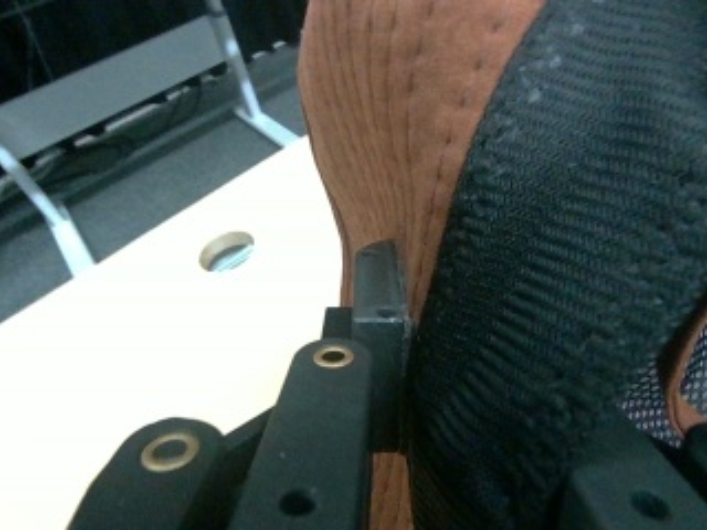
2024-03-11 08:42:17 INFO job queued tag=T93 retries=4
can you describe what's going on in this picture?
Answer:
a black gripper is up close against a brown stitched item with a black woven band. behind it there's a pale tabletop with a round hole in it. further back you can see grey flooring, metal legs and a dark curtain-like backdrop.
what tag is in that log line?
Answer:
the tag is T93
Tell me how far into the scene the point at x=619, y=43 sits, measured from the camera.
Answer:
6.1 cm.
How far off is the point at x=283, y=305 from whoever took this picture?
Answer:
36.1 cm.
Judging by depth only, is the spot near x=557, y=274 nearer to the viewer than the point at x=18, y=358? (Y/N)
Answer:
Y.
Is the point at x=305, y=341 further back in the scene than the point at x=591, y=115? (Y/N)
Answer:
Y.
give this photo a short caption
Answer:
black gripper at a brown stitched item
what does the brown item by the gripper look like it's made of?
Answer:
it looks like a soft, stitched fabric, maybe something suede-like.
